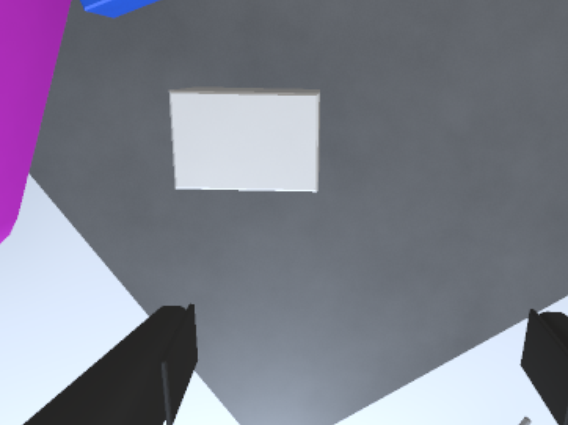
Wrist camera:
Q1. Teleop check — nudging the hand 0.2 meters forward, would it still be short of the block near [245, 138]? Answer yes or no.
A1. No

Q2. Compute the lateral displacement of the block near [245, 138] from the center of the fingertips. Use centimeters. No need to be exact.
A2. 4 centimeters left

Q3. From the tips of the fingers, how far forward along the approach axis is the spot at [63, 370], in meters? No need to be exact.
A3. 0.15 meters

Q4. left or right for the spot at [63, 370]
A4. Left

